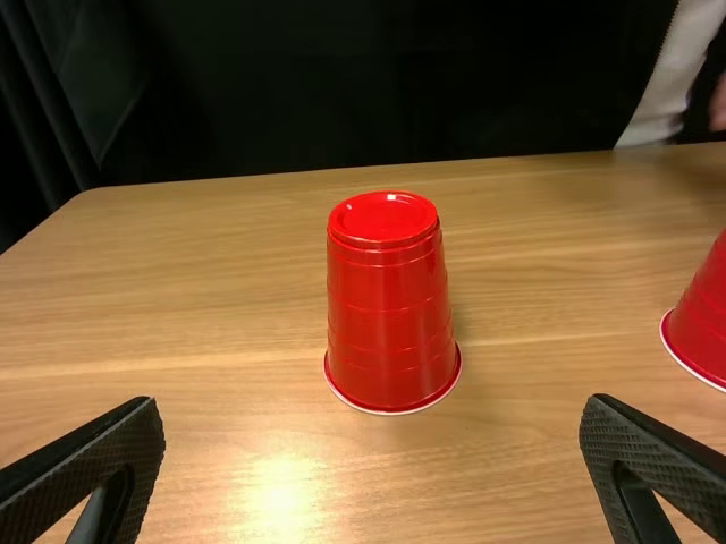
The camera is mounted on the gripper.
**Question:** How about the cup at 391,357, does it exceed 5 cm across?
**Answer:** yes

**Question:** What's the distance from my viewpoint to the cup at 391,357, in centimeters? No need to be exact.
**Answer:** 26 cm

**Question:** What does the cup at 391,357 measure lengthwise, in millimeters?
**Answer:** 135 mm

